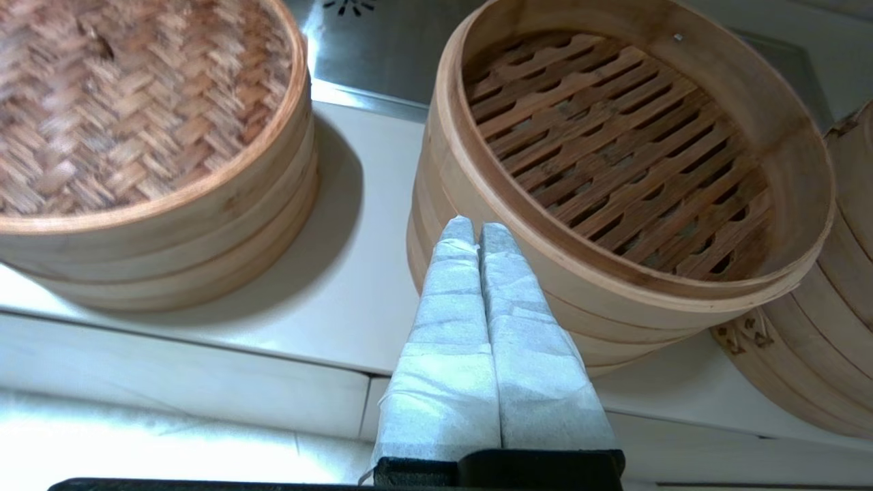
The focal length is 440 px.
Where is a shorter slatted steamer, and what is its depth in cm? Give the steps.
Position in the image: (546, 239)
Endpoints: (433, 91), (807, 269)
Size in the image = sqrt((807 - 433)^2 + (269 - 91)^2) = 414 px
Real size: about 23.9 cm
Distance = focal length * real size / size in the image = 440 * 23.9 / 414 = 25.4 cm
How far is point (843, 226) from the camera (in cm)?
31.8
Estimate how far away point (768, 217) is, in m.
0.31
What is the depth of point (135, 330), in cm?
37.5
